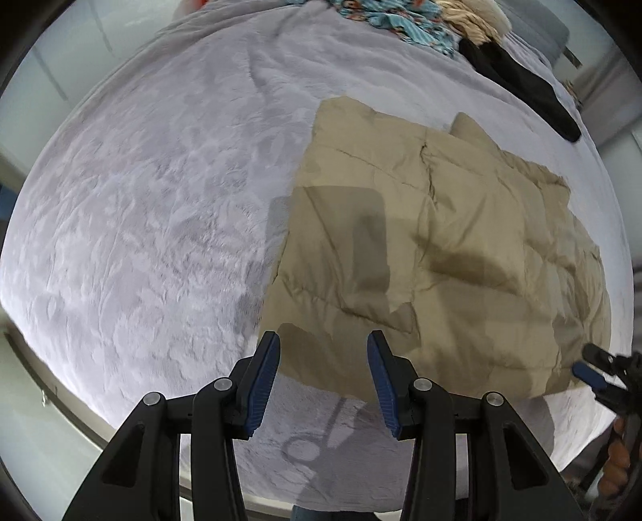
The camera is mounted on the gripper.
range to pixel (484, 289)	6.7 in
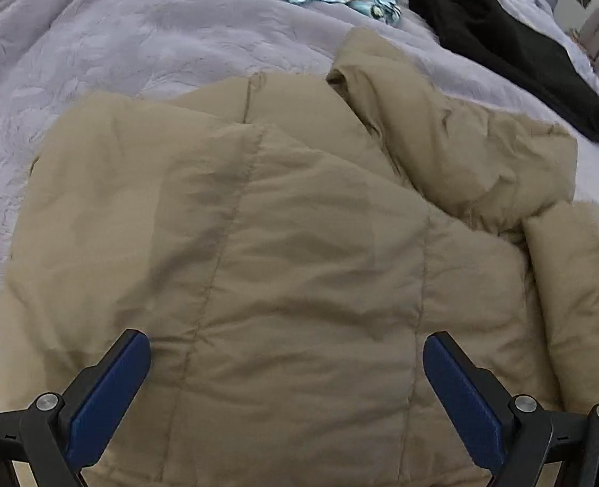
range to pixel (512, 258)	7.2 in
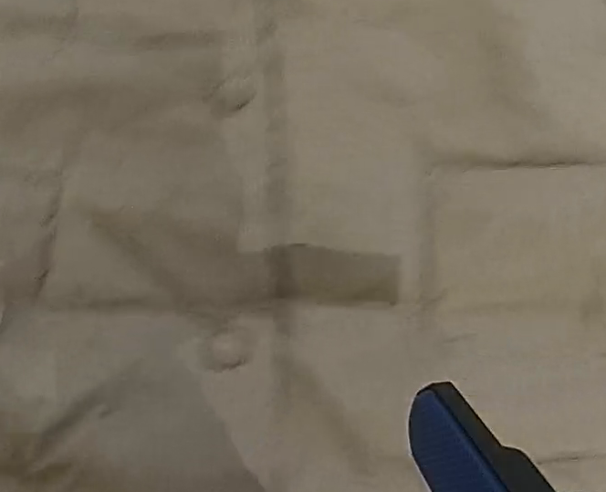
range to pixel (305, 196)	8.3 in
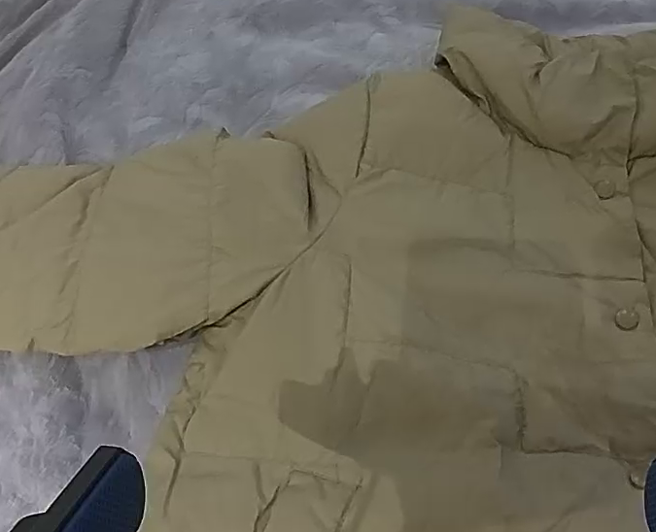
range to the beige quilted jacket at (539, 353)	12.6 in
